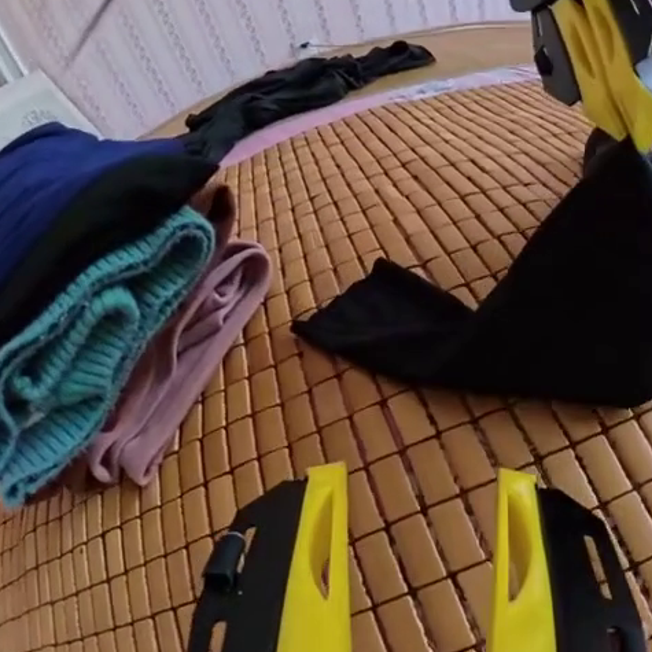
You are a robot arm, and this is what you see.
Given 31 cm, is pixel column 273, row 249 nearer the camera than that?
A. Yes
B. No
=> B.
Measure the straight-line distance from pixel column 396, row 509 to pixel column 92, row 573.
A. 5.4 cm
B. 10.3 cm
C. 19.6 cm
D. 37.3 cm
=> D.
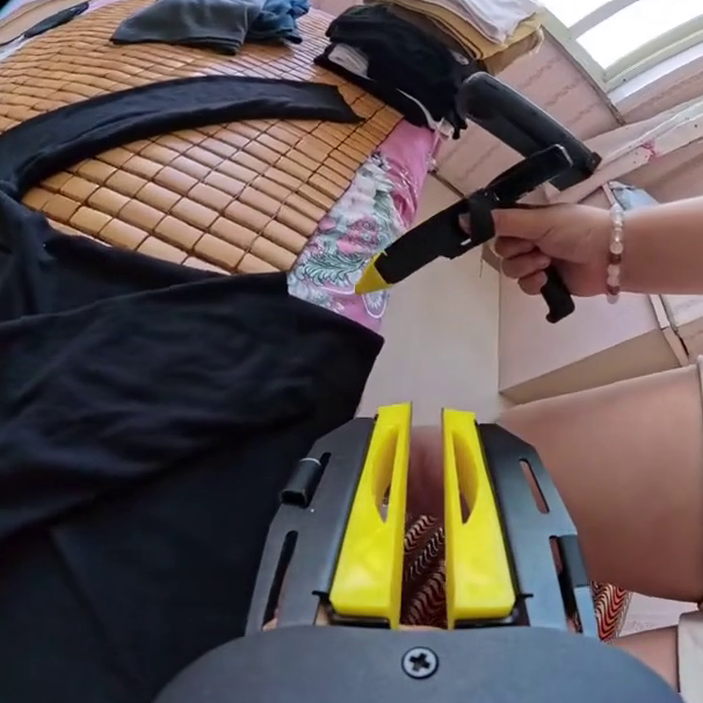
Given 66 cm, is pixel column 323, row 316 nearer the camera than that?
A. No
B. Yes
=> B.
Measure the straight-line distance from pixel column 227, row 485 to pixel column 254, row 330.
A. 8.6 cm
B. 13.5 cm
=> B.
